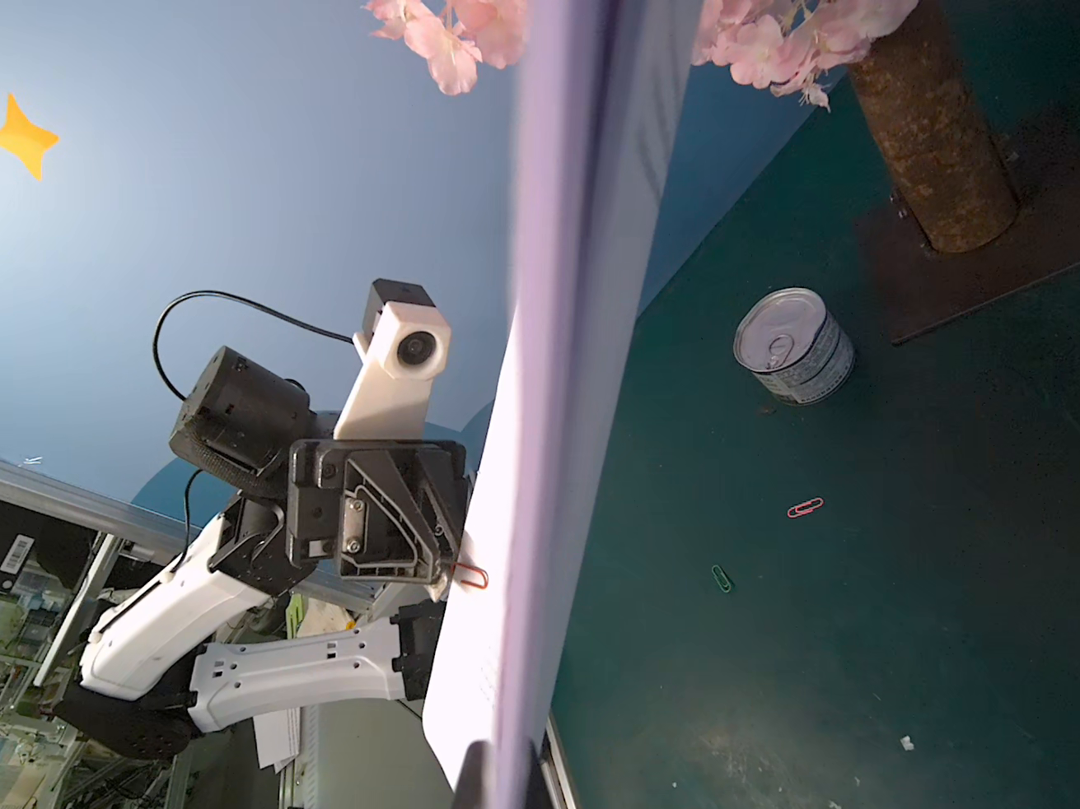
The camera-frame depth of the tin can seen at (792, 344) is 46.3 centimetres.
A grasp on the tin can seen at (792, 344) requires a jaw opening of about 9.6 centimetres.
